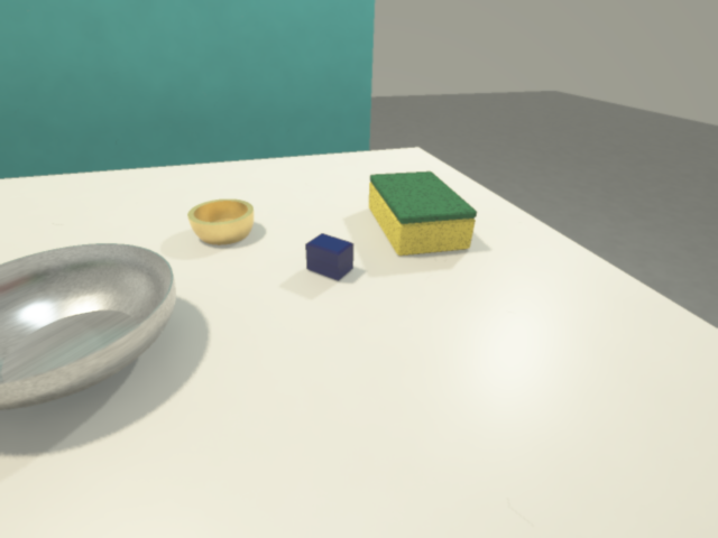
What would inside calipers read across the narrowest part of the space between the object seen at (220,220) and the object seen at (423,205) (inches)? 4.2
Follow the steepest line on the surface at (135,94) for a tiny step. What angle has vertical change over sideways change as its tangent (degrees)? 90
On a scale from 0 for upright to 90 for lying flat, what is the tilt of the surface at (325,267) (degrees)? 0
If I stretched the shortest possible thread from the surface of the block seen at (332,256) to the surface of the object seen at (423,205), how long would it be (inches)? 1.6
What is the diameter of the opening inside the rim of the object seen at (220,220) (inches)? 1.7
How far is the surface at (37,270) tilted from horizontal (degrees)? 77
